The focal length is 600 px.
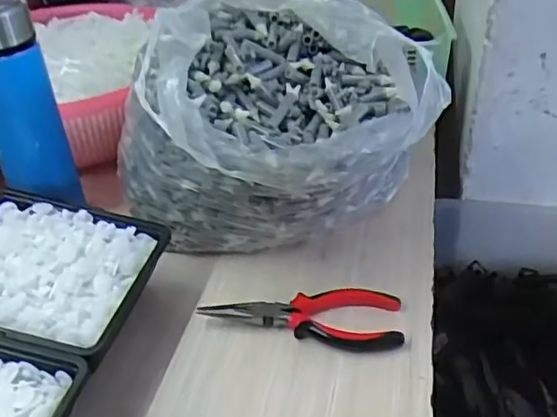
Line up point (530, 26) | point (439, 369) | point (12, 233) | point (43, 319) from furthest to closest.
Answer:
point (439, 369) > point (530, 26) > point (12, 233) > point (43, 319)

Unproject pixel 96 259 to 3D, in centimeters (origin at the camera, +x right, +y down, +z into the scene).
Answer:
(-14.5, 4.1, 48.5)

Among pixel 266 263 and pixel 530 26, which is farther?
pixel 530 26

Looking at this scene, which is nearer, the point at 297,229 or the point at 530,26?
the point at 297,229

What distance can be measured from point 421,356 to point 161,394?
0.656 feet

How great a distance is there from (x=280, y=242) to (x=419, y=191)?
0.187 m

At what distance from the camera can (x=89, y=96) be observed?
635 millimetres

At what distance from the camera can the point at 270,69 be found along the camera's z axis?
0.525 m

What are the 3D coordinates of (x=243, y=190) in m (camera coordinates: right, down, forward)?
(-0.027, -0.014, 0.462)

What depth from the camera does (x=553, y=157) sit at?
0.677 meters

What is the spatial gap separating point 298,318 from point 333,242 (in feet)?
0.354

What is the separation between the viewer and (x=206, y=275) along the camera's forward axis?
0.542m

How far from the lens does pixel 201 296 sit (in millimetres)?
528

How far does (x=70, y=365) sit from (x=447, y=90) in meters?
0.374

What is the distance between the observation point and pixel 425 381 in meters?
0.445

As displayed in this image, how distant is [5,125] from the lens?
0.523 meters

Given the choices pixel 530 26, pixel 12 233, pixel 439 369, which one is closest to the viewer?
pixel 12 233

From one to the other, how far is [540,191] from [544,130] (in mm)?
80

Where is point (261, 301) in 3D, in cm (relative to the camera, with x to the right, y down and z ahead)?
(-1.4, 7.8, 50.7)

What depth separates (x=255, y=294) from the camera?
0.521 metres

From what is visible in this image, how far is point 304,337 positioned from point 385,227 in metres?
0.167

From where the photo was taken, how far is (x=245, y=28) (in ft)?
1.841
